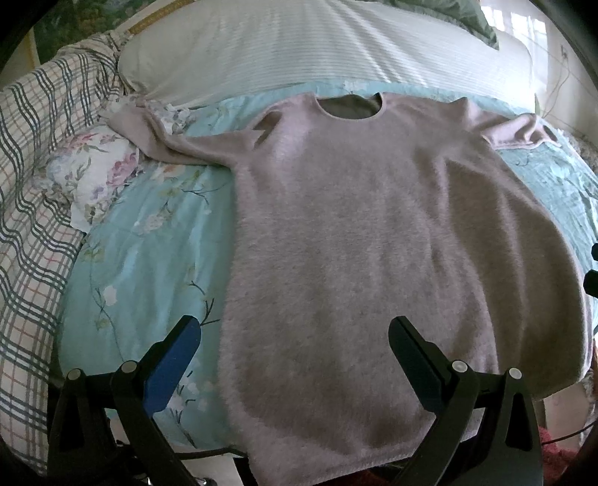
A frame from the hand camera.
estimated depth of the spot at pixel [428, 111]:
38 cm
camera-to-spot at pixel [190, 271] distance:
27 cm
camera-to-spot at pixel [481, 256] distance:
20 cm
the spot at pixel [222, 211] range from camera:
33 cm
the spot at pixel [345, 66] depth:
47 cm
the spot at pixel [136, 336] z-depth:
23 cm
